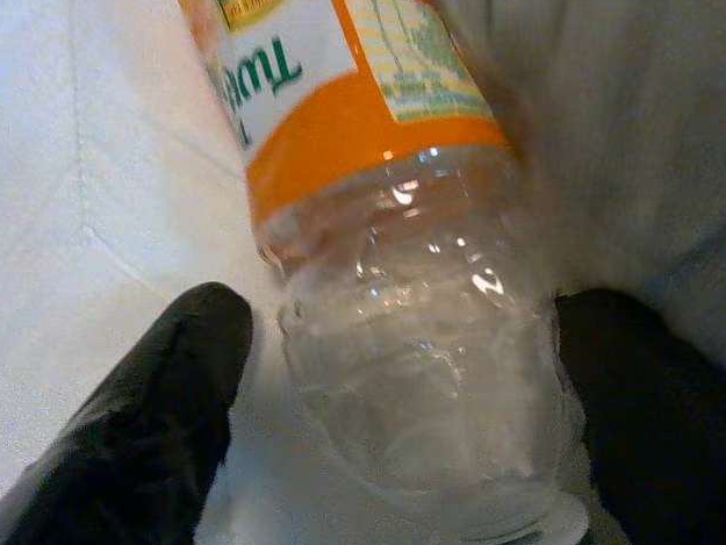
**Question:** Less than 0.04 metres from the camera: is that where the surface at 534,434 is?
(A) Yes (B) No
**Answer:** (B) No

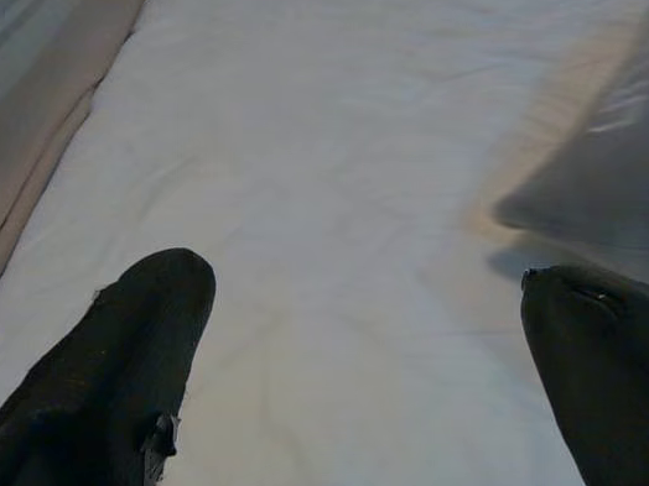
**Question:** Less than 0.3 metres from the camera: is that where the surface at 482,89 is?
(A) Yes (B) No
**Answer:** (B) No

